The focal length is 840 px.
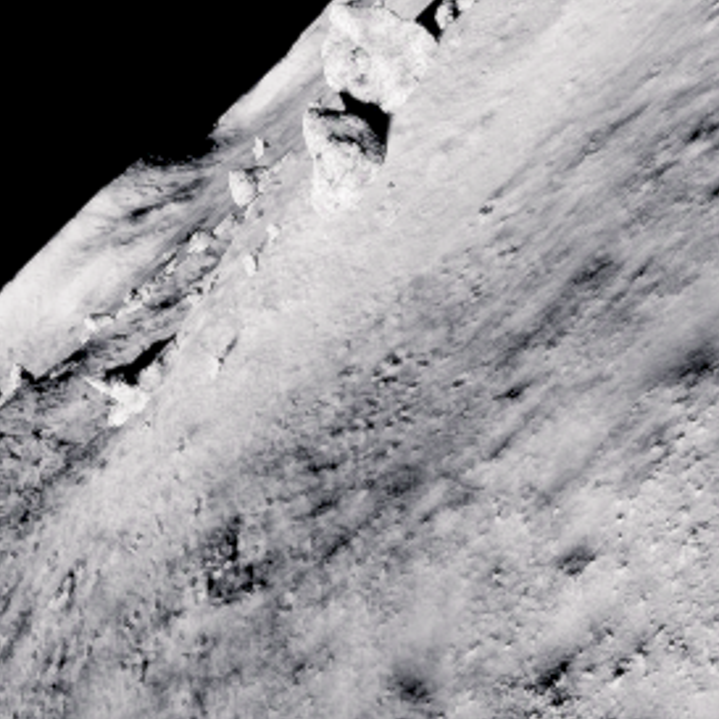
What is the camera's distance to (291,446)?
19298 mm

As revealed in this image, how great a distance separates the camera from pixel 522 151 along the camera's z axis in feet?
60.5

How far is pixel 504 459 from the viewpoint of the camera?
1003 centimetres

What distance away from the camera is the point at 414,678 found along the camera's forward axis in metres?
8.62

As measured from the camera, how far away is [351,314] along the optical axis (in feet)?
71.8

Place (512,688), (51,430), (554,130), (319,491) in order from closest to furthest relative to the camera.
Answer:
(512,688)
(319,491)
(554,130)
(51,430)

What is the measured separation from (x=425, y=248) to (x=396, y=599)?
11.6 meters

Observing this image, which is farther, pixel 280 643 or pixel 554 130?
pixel 554 130

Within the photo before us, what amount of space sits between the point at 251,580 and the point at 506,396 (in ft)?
22.8

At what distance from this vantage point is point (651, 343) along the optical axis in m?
8.23

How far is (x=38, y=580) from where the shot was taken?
32487mm

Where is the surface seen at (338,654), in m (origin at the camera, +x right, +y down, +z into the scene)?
(-0.19, 3.70, 10.77)

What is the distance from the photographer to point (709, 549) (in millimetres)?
5557

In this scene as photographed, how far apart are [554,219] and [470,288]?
2.45 m

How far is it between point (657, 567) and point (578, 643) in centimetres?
96

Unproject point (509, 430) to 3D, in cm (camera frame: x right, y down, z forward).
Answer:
(194, 90, 1048)

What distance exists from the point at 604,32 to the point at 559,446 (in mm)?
12726

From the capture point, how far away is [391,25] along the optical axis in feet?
87.8

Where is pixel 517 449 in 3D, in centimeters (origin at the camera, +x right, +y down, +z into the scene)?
(192, 107, 985)

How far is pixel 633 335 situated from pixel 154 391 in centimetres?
3152

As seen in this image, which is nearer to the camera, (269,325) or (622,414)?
(622,414)

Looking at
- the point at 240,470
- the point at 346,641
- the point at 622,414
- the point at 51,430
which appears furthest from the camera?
the point at 51,430

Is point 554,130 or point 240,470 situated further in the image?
point 240,470
